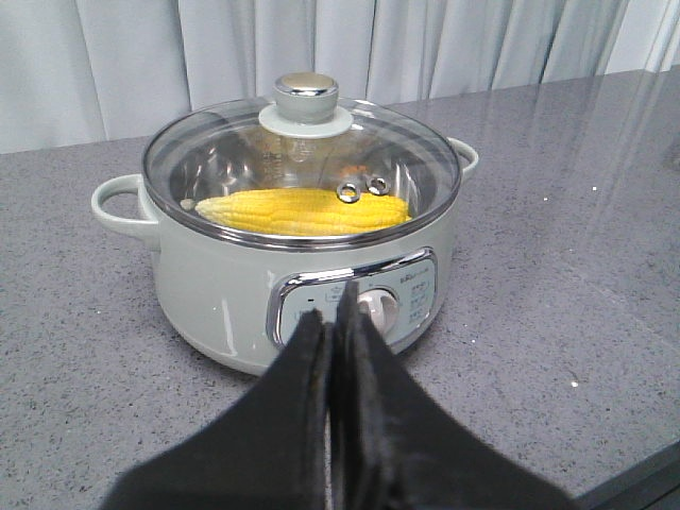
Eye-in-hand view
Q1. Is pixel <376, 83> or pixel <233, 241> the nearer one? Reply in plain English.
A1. The closer one is pixel <233, 241>.

